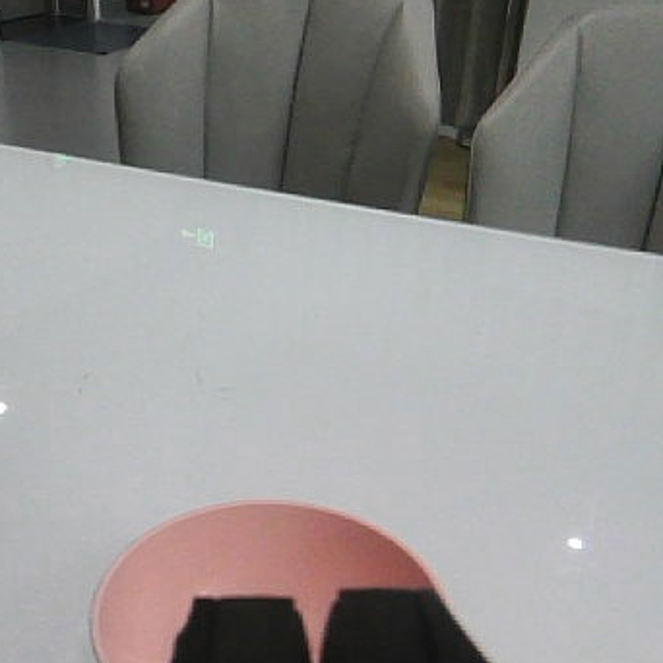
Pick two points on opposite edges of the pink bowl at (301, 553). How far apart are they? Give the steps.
Actual span ≈ 13.6 cm
Edges: (92, 638), (394, 539)
Span in pixels = √((394 − 92)² + (638 − 539)²) = 318 px
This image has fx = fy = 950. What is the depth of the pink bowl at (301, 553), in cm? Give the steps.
Distance = focal length × actual span / span in pixels = 950 × 13.6 / 318 = 40.6 cm
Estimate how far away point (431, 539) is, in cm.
49.9
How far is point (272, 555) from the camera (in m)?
0.43
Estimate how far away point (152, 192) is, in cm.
95.2
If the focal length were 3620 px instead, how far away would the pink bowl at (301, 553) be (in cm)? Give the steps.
Distance = focal length × actual span / span in pixels = 3620 × 13.6 / 318 = 154.8 cm
